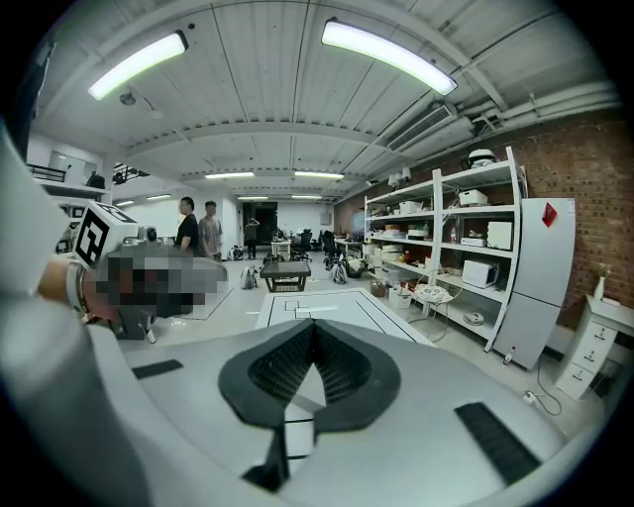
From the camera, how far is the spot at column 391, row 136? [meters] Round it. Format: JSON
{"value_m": 2.1}
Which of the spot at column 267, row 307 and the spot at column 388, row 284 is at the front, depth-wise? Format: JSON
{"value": "spot at column 267, row 307"}
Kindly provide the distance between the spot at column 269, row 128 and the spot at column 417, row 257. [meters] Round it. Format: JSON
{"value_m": 3.4}
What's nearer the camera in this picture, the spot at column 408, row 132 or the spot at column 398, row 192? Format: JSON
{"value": "spot at column 408, row 132"}
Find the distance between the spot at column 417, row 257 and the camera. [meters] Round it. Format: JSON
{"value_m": 2.6}
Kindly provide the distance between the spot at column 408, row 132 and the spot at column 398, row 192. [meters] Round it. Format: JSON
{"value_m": 1.0}
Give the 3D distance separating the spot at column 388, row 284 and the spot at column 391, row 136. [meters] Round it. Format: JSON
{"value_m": 2.7}
